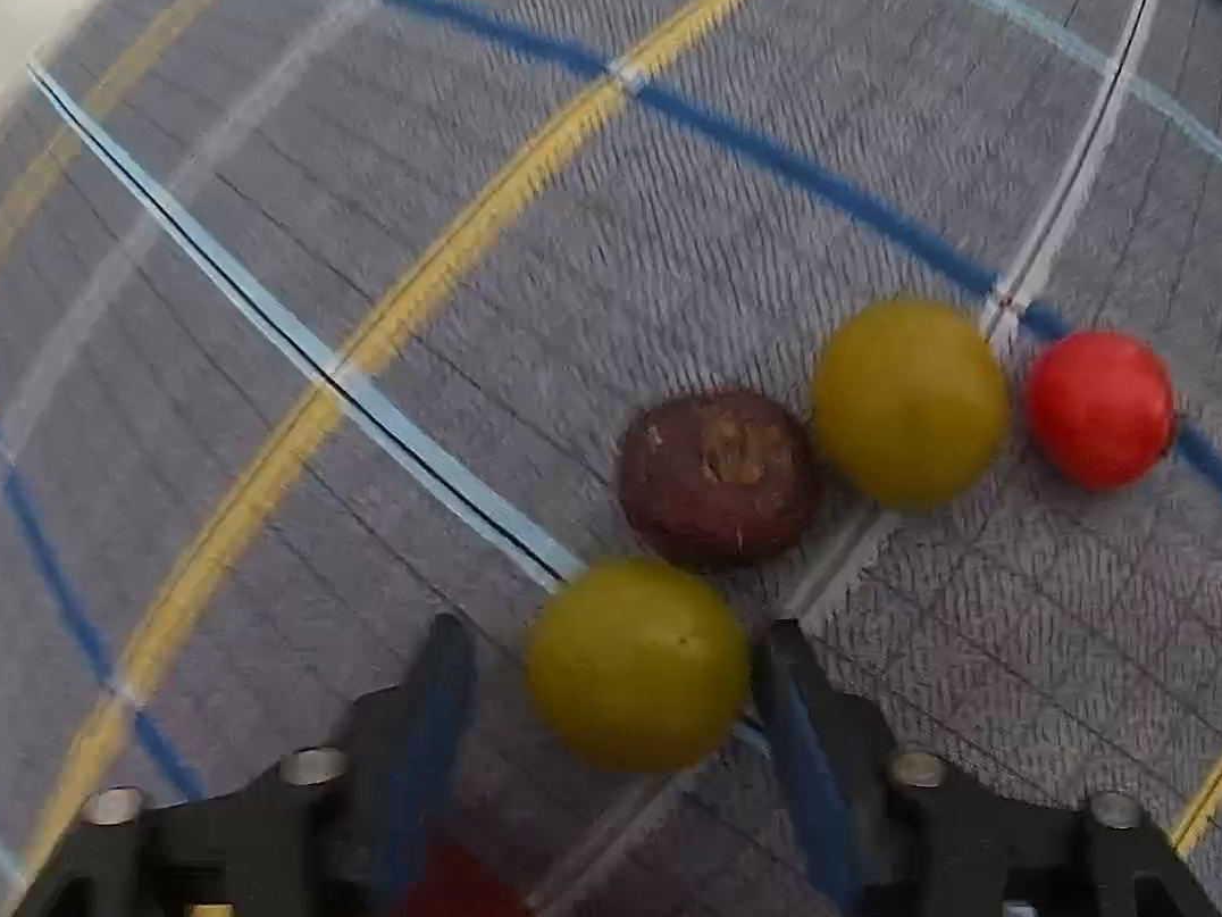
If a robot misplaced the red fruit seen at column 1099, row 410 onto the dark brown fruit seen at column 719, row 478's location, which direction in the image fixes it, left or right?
Right

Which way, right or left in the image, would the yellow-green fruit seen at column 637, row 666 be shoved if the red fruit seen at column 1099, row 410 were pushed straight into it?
Left

